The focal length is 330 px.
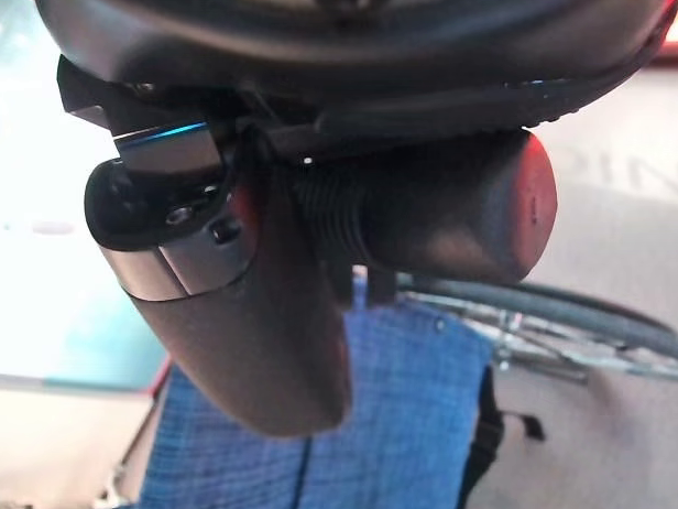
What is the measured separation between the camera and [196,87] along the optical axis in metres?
0.06

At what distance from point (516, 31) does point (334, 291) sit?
62 mm

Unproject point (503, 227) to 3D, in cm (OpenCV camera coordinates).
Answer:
(3.3, -0.5, 6.6)

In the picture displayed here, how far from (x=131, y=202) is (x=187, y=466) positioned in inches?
6.30

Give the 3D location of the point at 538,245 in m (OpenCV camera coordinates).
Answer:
(0.044, -0.002, 0.073)

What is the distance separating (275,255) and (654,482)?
751 millimetres

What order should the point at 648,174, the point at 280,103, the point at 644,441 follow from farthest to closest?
the point at 648,174
the point at 644,441
the point at 280,103

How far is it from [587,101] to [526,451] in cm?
77.5

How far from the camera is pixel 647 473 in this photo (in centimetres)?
50.3

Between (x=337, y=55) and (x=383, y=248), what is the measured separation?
1.58 inches

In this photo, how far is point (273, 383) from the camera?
8.1 centimetres

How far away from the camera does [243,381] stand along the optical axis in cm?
7.9

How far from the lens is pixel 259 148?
0.07 metres

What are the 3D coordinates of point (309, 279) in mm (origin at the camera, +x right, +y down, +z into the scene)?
(-7, 6, 77)

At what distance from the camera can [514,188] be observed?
66 mm

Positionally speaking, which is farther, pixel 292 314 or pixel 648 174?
pixel 648 174

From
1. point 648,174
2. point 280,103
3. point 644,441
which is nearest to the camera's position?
point 280,103

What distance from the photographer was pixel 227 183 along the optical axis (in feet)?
0.20

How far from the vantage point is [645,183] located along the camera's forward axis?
25.46 inches

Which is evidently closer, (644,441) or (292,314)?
(292,314)

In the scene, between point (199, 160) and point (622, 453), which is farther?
point (622, 453)

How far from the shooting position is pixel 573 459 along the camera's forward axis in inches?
22.68

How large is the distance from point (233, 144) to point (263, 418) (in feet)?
0.23
